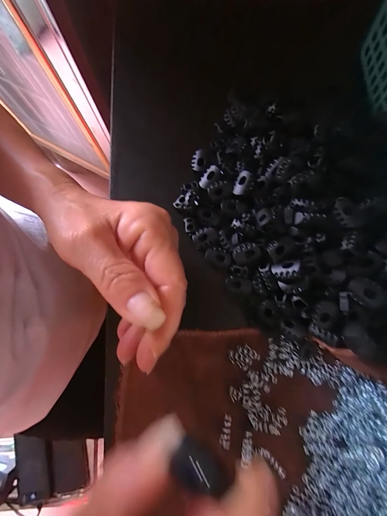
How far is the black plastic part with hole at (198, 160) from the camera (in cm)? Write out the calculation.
Edges: (199, 149), (197, 172)
True size ≈ 2.1 cm
Size in the image = √((199 - 197)² + (172 - 149)²) = 23 px
Focal length ≈ 230 px
Distance = focal length · true size / size in the image = 230 · 2.1 / 23 = 21.0 cm
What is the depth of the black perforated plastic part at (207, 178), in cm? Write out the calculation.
Edges: (217, 166), (200, 187)
True size ≈ 2.3 cm
Size in the image = √((217 - 200)² + (187 - 166)²) = 27 px
Distance = focal length · true size / size in the image = 230 · 2.3 / 27 = 19.6 cm
